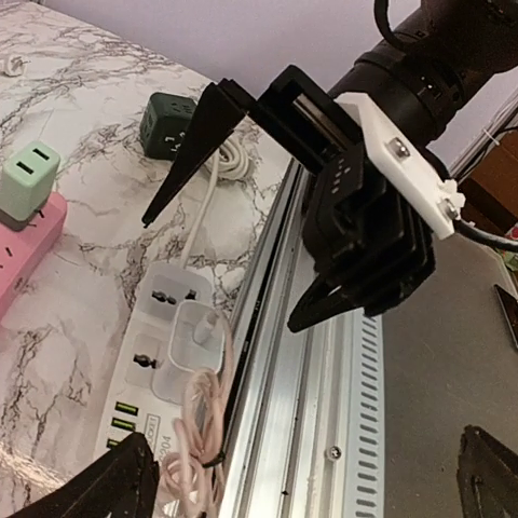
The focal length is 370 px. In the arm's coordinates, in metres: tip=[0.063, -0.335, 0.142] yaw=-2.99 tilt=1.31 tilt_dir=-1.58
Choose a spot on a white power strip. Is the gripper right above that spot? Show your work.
White power strip: at (134, 409)
Where the gripper would land: (186, 508)
Offset right in the image: about -0.043 m
Offset up in the image: about 0.042 m
Image right, in the arm's axes = (cos(yaw), sin(yaw)) = (cos(-2.99), sin(-2.99)) = (-0.989, -0.151)
Image up, in the arm's axes = (-sin(yaw), cos(yaw)) = (0.151, -0.989)
Move = offset right * image right + offset up * image up = -0.043 * (-0.989, -0.151) + 0.042 * (0.151, -0.989) = (0.049, -0.035) m
Goal = tip + move = (0.063, -0.335) + (0.049, -0.035) = (0.112, -0.370) m
Length of the move = sqrt(0.049^2 + (-0.035)^2) = 0.060 m
Lined up (within 0.02 m)? 0.060 >= 0.02, so no
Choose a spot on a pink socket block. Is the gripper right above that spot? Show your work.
Pink socket block: at (11, 254)
Where the gripper would land: (186, 508)
Offset right in the image: about -0.153 m
Offset up in the image: about 0.105 m
Image right, in the arm's axes = (cos(yaw), sin(yaw)) = (cos(-2.99), sin(-2.99)) = (-0.989, -0.151)
Image up, in the arm's axes = (-sin(yaw), cos(yaw)) = (0.151, -0.989)
Move = offset right * image right + offset up * image up = -0.153 * (-0.989, -0.151) + 0.105 * (0.151, -0.989) = (0.167, -0.081) m
Goal = tip + move = (0.063, -0.335) + (0.167, -0.081) = (0.230, -0.416) m
Length of the move = sqrt(0.167^2 + (-0.081)^2) = 0.186 m
Lined up (within 0.02 m)? 0.186 >= 0.02, so no
